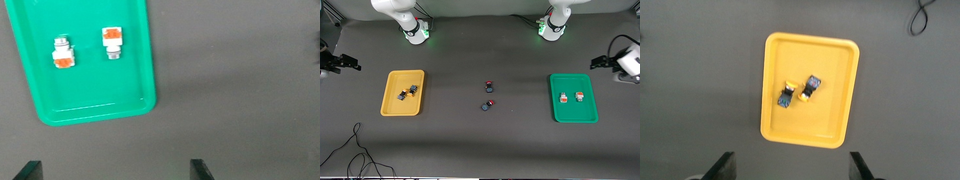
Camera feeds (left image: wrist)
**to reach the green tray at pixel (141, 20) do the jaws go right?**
yes

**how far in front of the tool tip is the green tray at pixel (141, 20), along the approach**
around 13.8 inches

